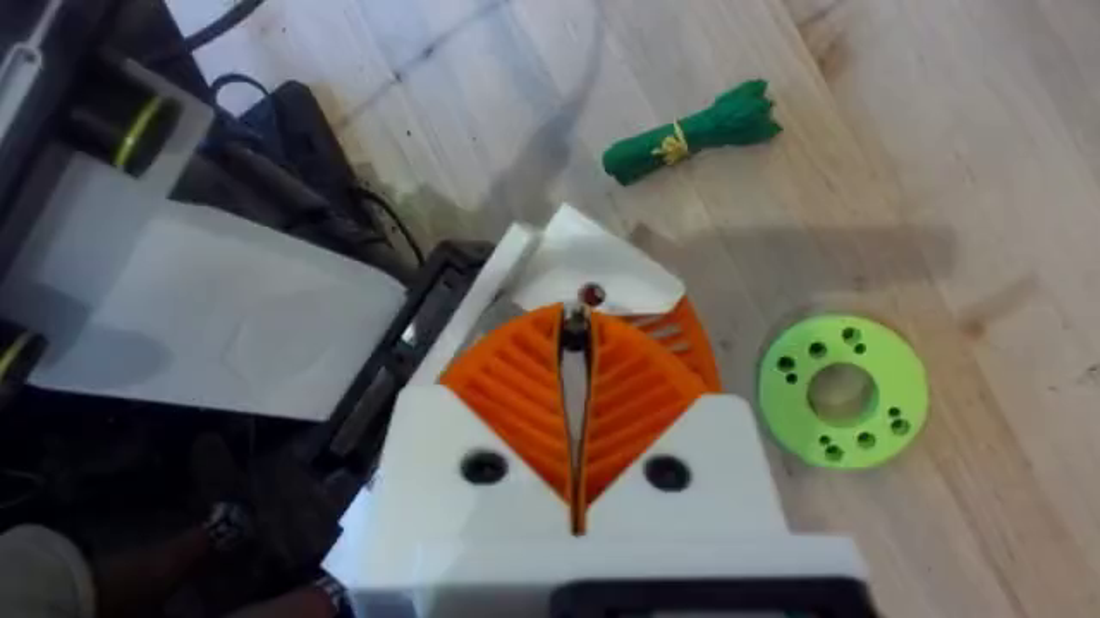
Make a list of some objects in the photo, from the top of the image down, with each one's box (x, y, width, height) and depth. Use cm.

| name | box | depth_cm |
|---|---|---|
| green cloth bundle | [603, 79, 179, 106] | 35.1 |
| lime green ring | [758, 314, 170, 155] | 35.9 |

